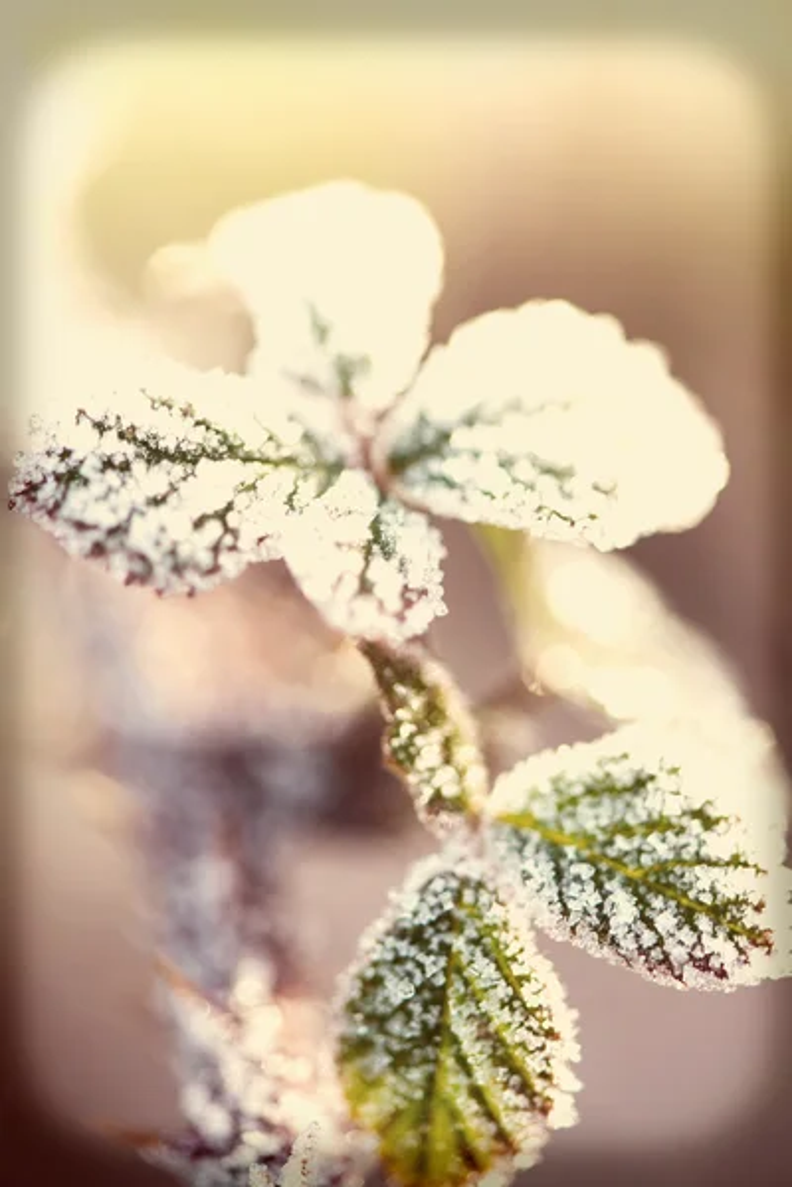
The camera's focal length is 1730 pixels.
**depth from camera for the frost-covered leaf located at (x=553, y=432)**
187 mm, roughly.

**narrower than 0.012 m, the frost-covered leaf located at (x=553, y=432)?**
no

